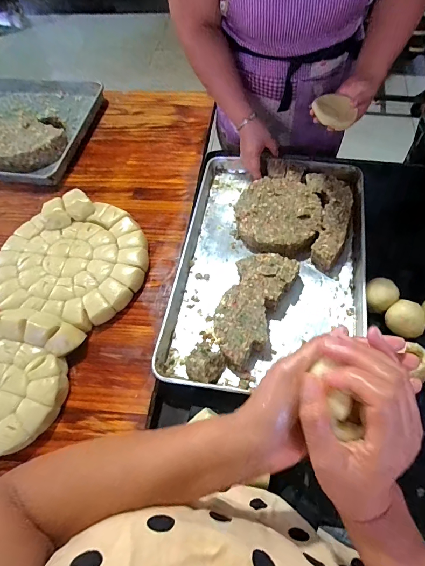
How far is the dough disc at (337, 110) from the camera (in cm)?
74.2
